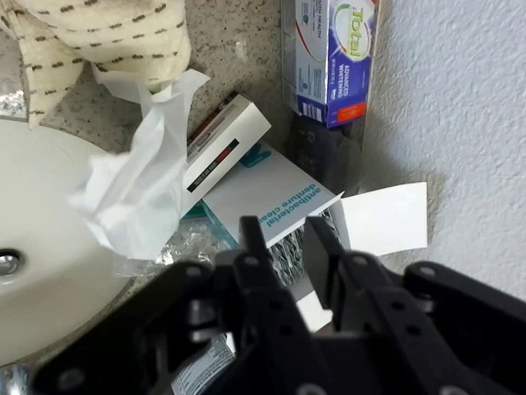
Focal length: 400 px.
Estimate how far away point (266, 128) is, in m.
0.443
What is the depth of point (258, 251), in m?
0.136
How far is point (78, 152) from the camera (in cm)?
44.2
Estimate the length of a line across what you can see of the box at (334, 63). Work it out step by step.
Physical size ≈ 9.4 cm
Endpoints: (281, 63), (370, 63)
Size in pixels = 370 - 281 = 89 px
